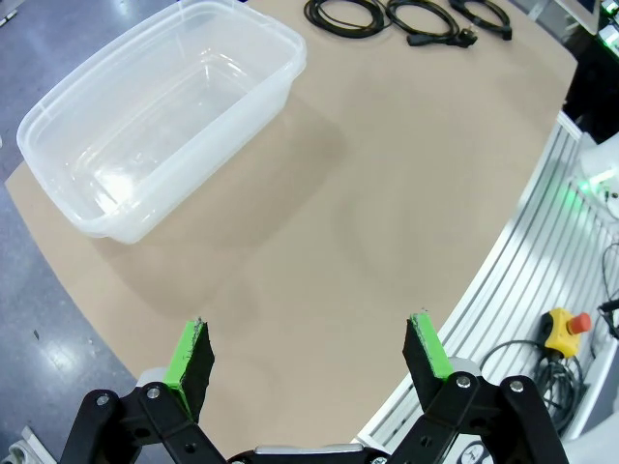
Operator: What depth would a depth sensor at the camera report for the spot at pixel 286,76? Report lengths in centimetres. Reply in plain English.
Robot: Its depth is about 36.5 cm.
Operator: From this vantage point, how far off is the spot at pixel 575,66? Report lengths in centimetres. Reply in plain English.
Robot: About 67.5 cm.
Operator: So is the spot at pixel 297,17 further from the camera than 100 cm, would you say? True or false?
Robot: false
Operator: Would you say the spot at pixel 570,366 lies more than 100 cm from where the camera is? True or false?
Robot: false
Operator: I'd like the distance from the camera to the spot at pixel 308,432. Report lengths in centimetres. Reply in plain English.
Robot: 35.1 cm or so.
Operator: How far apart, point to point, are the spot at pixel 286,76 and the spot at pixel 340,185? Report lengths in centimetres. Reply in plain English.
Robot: ~15.5 cm
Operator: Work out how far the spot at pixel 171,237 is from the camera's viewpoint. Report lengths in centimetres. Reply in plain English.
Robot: Depth: 40.0 cm.
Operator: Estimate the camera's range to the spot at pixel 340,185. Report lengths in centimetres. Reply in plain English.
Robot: That's 44.9 cm.
